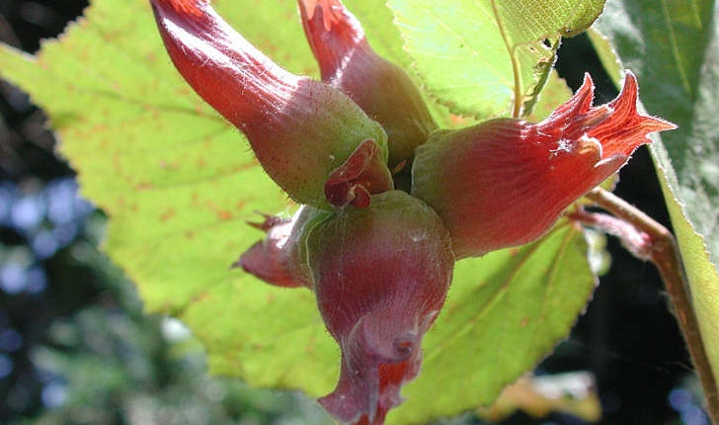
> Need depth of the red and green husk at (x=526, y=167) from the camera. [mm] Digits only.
186
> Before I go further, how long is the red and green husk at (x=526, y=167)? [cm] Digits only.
4.2
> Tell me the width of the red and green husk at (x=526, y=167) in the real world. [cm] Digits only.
2.0
